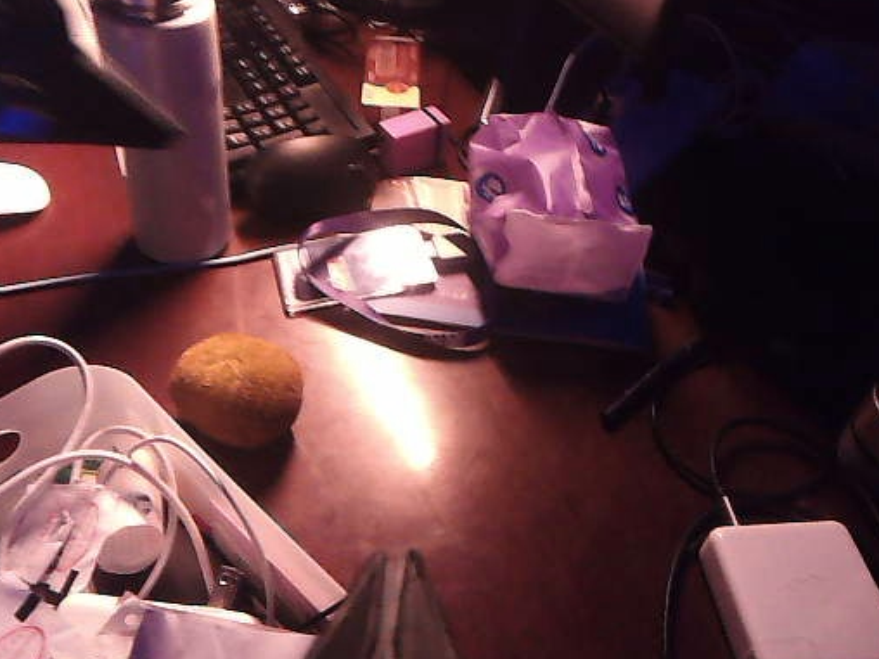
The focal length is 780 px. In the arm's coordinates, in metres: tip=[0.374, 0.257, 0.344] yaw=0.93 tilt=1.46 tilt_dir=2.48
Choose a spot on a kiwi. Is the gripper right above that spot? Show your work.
Kiwi: at (236, 390)
Going straight down, the gripper lands: below the picture
Error right in the picture ≈ -0.086 m
Error up in the picture ≈ 0.232 m
Picture right, in the arm's axes = (cos(yaw), sin(yaw)) = (cos(0.93), sin(0.93)) = (0.598, 0.802)
Picture up, in the arm's axes = (-sin(yaw), cos(yaw)) = (-0.802, 0.598)
Move = error right × picture right + error up × picture up = -0.086 × (0.598, 0.802) + 0.232 × (-0.802, 0.598) = (-0.237, 0.070) m
New position = tip + move = (0.374, 0.257) + (-0.237, 0.070) = (0.137, 0.327) m
Distance to move = √((-0.237)² + 0.070²) = 0.247 m
Lined up (within 0.02 m)? 0.247 ≥ 0.02, so no
